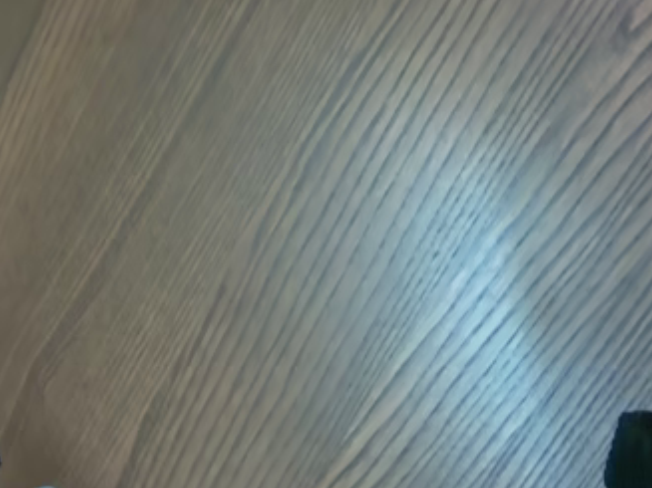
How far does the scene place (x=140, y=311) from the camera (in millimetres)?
438

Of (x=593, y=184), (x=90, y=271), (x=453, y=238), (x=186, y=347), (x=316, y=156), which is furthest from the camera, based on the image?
(x=90, y=271)

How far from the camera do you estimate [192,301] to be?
0.422m

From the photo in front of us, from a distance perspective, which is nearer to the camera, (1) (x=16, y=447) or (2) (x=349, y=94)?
(2) (x=349, y=94)

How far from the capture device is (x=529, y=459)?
0.344 metres

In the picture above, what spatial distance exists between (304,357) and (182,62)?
21.0 cm

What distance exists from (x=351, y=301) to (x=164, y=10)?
0.235 metres

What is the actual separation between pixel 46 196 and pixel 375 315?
267mm

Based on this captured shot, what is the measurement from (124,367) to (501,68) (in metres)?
0.309

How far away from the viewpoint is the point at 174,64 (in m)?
0.427

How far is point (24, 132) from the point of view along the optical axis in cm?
48.0

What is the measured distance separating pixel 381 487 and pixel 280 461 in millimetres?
64

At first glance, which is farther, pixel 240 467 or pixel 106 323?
pixel 106 323

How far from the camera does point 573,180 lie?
33.5 centimetres

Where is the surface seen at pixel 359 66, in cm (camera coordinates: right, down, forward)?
(2.0, -10.4, 37.7)

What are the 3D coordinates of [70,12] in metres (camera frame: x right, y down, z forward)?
(-0.190, -0.172, 0.462)

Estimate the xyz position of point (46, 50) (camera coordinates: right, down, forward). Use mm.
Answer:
(-211, -146, 471)

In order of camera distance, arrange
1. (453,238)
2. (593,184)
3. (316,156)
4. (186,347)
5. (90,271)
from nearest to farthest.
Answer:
(593,184) < (453,238) < (316,156) < (186,347) < (90,271)

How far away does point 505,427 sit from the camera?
349 mm

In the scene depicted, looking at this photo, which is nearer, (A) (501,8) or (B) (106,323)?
(A) (501,8)

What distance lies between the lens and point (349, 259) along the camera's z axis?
38.0 centimetres

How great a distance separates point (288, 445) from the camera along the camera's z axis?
39.6 cm

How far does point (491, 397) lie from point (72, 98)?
350 millimetres
